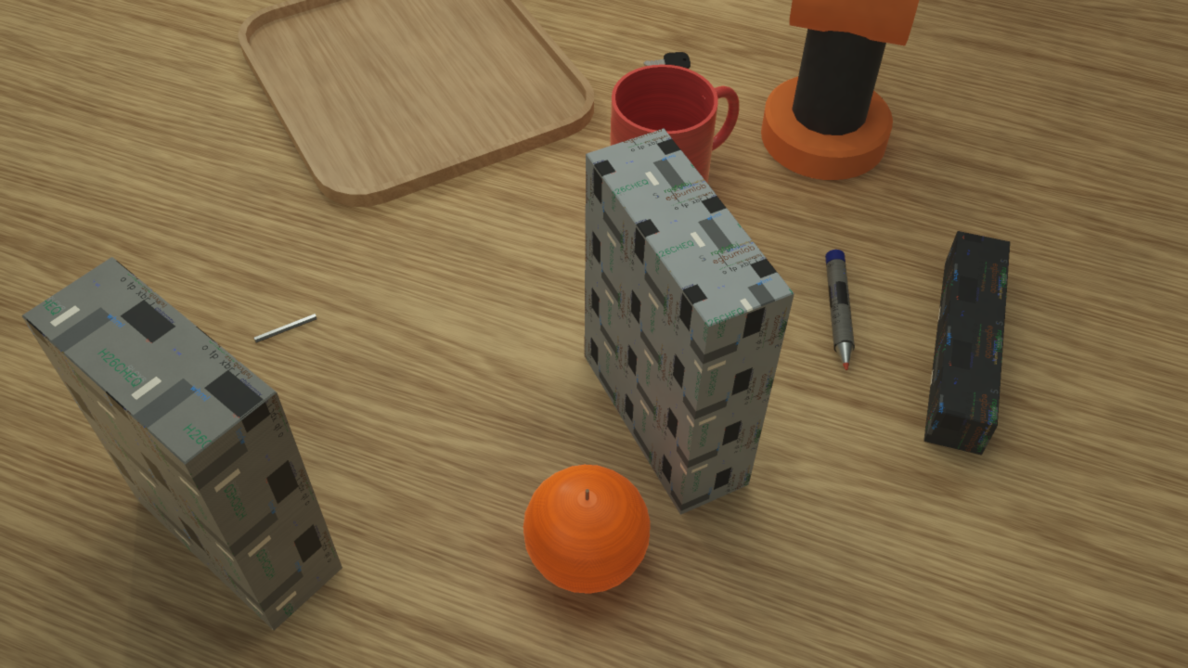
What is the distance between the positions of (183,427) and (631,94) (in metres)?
0.512

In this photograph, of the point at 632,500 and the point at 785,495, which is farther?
the point at 785,495

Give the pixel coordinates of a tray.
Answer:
(411, 89)

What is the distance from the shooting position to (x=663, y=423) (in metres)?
0.737

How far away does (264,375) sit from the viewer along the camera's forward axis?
84.5cm

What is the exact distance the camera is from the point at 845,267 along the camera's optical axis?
2.963 ft

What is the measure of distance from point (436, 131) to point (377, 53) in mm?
134

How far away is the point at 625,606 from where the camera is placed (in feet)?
2.396

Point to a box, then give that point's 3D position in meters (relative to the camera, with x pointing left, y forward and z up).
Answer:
(969,344), at (-0.282, 0.820, -0.008)

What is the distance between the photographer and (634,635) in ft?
2.355

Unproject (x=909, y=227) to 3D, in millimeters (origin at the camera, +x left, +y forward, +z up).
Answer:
(-274, 951, 92)

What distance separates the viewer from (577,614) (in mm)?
726

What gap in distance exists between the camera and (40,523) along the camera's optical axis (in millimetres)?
764

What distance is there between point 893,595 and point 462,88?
61.7 centimetres

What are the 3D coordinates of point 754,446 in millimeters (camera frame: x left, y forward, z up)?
(-109, 746, -77)

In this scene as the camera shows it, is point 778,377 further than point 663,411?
Yes

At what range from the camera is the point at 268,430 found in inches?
23.41

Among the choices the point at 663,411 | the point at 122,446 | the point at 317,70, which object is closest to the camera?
the point at 122,446

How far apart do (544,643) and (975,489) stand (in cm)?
33.0
